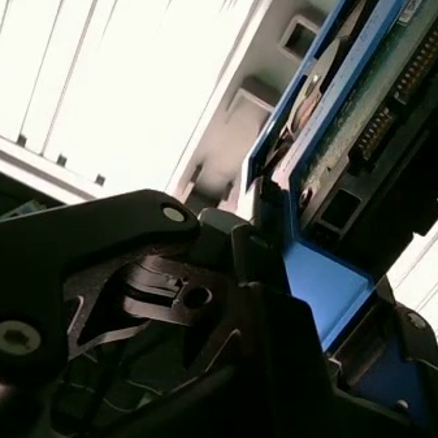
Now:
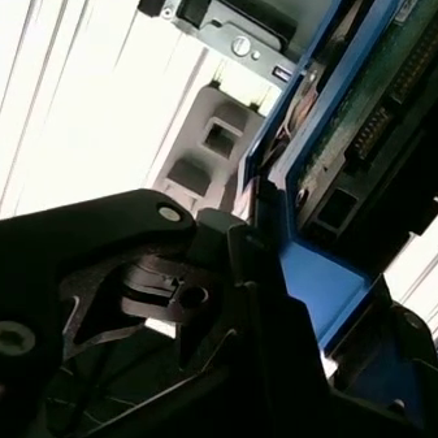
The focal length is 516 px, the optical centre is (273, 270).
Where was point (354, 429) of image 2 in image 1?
on the gripper
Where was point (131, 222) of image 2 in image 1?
on the gripper
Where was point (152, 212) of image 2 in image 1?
on the gripper
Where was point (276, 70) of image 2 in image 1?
out of view
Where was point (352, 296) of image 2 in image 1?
moved
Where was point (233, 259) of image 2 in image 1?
on the gripper
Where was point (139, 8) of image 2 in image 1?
out of view
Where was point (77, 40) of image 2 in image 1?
out of view
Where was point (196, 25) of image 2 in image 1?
out of view
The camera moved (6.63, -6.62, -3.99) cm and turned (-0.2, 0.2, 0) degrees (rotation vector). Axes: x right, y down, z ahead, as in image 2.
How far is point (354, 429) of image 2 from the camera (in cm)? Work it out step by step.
Match in image 1: it moves with the camera, so can't triangulate
Estimated depth ≈ 8.4 cm
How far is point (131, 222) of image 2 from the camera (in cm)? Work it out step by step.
Match in image 1: it moves with the camera, so can't triangulate
Estimated depth ≈ 9.9 cm
